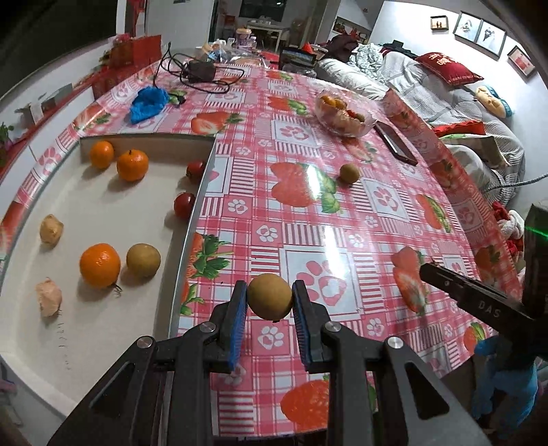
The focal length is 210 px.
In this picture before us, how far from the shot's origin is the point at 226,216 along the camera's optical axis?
194mm

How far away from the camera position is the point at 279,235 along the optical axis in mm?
194

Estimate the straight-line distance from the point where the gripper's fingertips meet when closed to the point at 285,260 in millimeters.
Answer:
55

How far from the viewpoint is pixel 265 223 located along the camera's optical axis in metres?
0.199

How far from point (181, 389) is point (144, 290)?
11.9 centimetres

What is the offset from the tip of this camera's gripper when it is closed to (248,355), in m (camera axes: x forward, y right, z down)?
(0.002, -0.014, 0.052)

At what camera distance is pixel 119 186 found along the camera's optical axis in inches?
7.26

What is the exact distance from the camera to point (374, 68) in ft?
5.367

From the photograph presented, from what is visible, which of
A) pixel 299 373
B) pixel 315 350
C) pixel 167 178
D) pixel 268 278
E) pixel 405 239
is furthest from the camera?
pixel 405 239

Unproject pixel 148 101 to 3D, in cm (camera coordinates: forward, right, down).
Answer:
(28.0, -21.8, -24.0)

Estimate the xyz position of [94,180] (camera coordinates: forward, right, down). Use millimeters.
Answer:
(181, -208, -64)

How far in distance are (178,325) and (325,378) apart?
0.118m

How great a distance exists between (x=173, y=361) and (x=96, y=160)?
9.59 inches

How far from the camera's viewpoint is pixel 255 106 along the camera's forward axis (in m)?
0.334

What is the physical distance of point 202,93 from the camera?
34.3 cm

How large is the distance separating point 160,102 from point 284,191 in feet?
0.906

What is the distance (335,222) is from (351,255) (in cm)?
4.0

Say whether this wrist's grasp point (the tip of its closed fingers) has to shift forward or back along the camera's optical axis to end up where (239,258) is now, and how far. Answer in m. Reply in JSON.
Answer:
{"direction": "forward", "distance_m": 0.044}

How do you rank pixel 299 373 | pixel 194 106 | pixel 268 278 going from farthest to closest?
pixel 194 106
pixel 299 373
pixel 268 278

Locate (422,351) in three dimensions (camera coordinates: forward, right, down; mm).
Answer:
(149, 159, 122)

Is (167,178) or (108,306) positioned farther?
(167,178)

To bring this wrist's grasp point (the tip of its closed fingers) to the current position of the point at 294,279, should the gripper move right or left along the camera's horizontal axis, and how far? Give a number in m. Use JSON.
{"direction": "right", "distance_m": 0.022}

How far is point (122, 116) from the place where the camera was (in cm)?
26.8

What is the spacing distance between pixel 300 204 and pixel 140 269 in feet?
0.544

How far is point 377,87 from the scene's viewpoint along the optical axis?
122.3 centimetres

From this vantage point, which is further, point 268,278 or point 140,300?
point 140,300

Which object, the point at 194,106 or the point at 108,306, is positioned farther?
the point at 194,106
